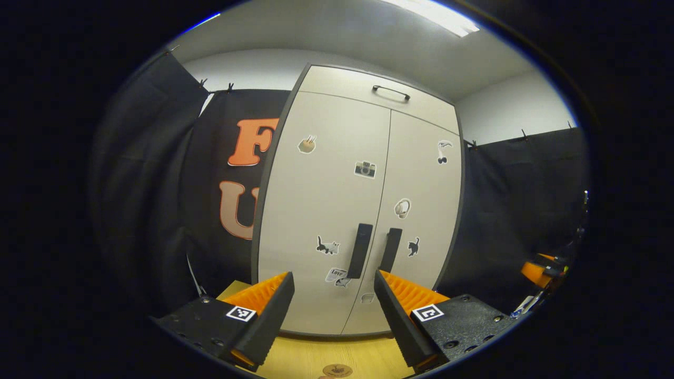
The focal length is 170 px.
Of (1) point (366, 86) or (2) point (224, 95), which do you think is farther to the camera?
(2) point (224, 95)

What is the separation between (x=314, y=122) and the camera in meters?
0.367

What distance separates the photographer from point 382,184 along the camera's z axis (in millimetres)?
369

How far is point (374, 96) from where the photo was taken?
15.80 inches

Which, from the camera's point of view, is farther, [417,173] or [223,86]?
[223,86]

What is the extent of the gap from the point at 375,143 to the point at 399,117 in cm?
12.8

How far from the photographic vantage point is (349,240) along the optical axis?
13.86 inches

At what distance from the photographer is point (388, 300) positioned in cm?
9.1

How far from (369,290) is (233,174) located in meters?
0.834

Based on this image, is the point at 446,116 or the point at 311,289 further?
the point at 446,116

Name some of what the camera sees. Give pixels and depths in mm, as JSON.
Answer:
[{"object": "cabinet", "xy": [337, 210], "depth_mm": 356}, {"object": "little stickers", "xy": [365, 169], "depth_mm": 367}]

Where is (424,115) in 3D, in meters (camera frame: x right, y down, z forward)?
(0.264, -0.261, 0.408)

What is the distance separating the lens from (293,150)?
357 mm

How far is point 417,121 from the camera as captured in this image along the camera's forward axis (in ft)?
1.299

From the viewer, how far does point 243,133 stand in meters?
0.788

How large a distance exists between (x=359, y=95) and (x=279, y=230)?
44.8 cm

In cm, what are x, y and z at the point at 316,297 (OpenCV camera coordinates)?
(-5.0, 29.5, 33.8)

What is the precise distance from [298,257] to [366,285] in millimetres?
183
